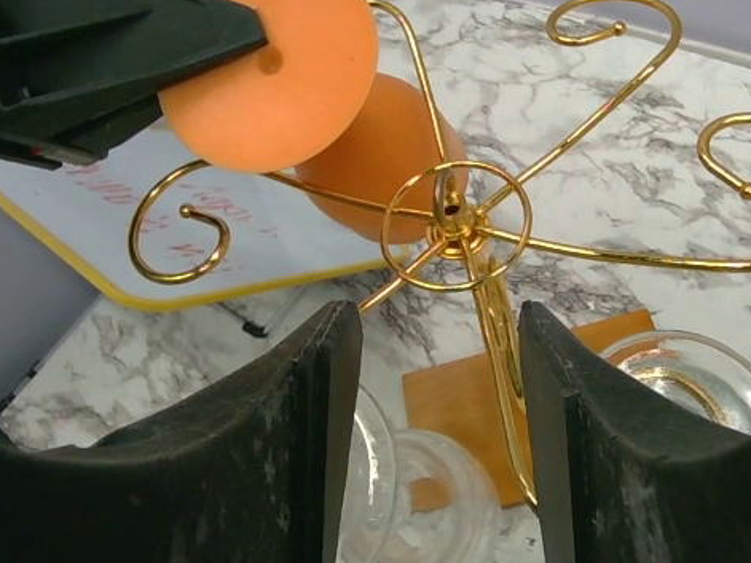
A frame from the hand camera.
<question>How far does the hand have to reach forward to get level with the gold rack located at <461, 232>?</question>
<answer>2.6 in</answer>
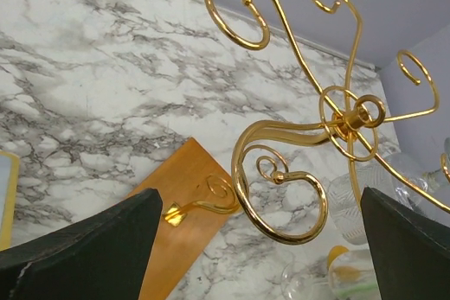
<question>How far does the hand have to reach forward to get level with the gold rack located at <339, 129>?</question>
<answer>3.1 in</answer>
